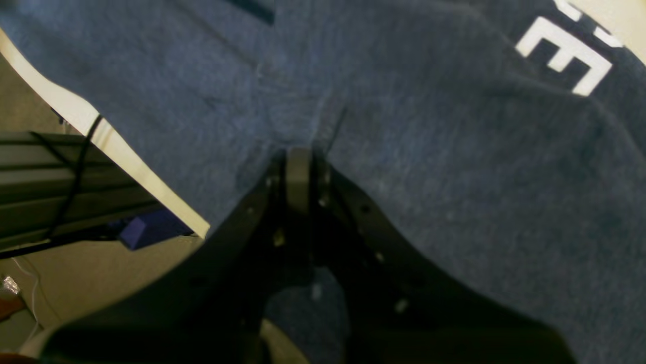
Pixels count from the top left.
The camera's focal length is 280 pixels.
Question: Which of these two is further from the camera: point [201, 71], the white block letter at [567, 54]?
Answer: point [201, 71]

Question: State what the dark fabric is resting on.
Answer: The dark fabric is lying on a light-coloured surface with a pale edge.

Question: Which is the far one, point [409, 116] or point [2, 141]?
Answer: point [2, 141]

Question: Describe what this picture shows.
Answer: A black gripper reaches over a rumpled dark blue-grey cloth with white lettering, spread over a pale-edged surface, with a brownish floor visible below.

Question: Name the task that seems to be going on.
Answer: Handling or folding a garment

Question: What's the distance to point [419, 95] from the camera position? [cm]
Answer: ~11.9 centimetres

